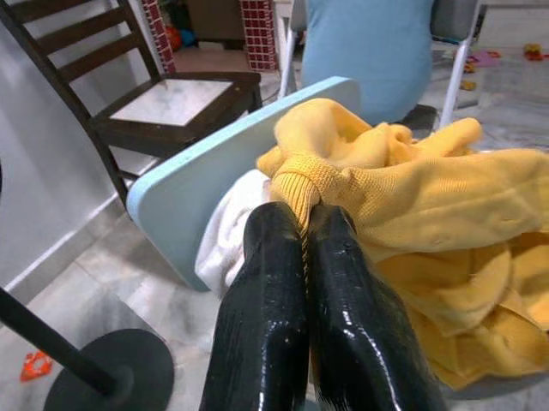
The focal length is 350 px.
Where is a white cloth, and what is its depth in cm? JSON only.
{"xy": [220, 257], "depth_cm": 37.3}
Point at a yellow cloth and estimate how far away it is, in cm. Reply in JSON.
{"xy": [450, 218], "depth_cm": 17.7}
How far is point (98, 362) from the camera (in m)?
0.86
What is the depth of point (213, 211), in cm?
43.6
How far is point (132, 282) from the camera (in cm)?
105.1
